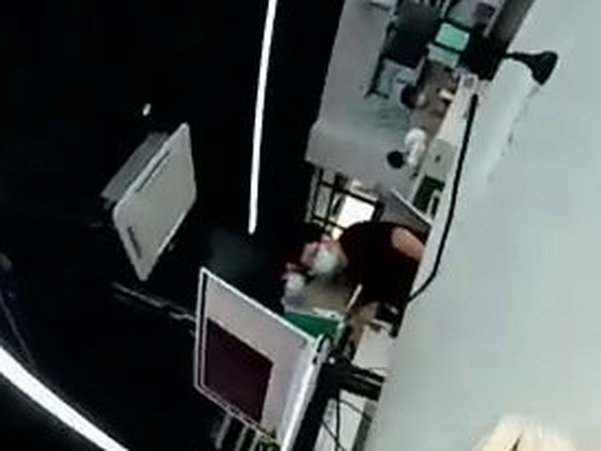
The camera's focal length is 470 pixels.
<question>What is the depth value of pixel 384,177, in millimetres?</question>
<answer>6064 millimetres</answer>
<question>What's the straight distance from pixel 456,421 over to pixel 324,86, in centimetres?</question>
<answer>605.9 centimetres</answer>
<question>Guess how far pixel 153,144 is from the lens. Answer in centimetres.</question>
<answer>327.4 centimetres</answer>
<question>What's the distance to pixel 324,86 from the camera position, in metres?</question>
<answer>5.995 metres</answer>
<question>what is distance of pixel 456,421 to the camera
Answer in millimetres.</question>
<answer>265 millimetres</answer>
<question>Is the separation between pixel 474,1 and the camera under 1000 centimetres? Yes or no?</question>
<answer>yes</answer>
